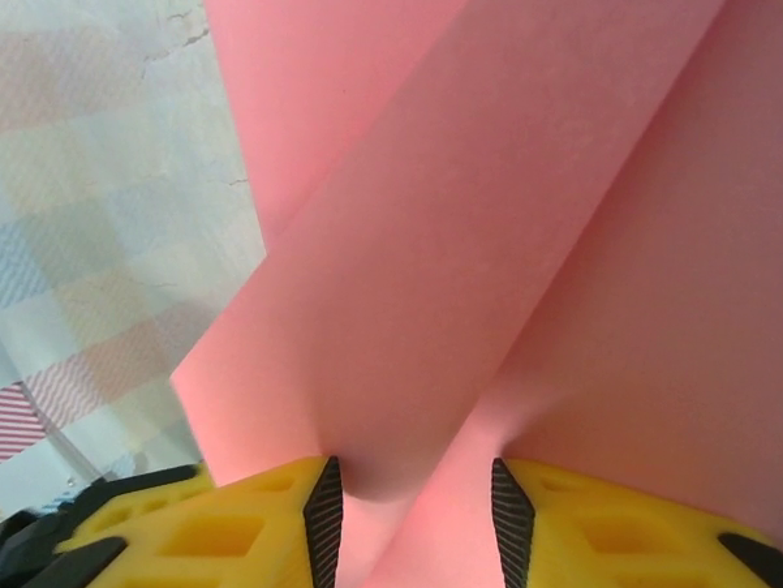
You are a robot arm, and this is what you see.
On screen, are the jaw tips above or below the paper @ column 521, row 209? below
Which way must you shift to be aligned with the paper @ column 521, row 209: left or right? right
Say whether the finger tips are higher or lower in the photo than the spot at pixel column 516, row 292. lower
